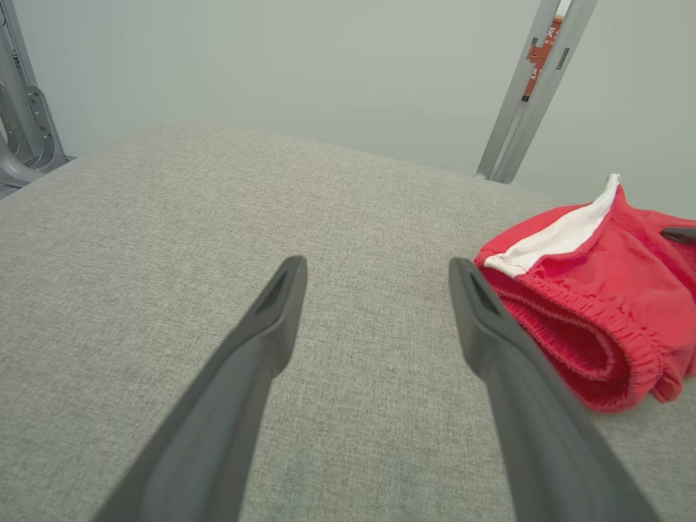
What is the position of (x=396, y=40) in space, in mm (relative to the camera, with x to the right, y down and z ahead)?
(86, -393, 607)

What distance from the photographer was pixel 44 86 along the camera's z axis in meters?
0.771

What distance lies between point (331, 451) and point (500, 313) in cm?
12.3

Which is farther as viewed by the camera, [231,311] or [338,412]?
[231,311]

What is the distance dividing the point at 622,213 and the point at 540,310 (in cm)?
22.2

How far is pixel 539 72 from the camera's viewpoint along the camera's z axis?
59.2 cm

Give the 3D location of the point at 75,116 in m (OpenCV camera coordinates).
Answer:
(-0.625, -0.332, 0.807)

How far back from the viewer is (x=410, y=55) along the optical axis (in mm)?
617

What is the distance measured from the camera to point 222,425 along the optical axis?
0.064 meters

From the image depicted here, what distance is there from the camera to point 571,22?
53.3 cm

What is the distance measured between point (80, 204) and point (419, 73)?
57.6cm

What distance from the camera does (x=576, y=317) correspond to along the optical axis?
0.179 metres

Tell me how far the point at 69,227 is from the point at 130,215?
1.58 inches

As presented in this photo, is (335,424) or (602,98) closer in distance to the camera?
(335,424)

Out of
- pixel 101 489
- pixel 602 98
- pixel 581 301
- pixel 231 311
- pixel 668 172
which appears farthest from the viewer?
pixel 668 172

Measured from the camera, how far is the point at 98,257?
0.239 m

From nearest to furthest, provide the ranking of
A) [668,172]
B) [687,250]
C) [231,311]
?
1. [231,311]
2. [687,250]
3. [668,172]

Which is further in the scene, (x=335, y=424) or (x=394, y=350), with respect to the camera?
(x=394, y=350)

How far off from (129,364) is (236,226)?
0.396 ft

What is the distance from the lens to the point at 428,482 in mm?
163

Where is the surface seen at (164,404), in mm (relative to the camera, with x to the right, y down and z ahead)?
(-89, 69, 175)

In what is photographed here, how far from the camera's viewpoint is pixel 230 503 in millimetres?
63

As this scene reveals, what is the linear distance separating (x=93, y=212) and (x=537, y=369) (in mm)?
316
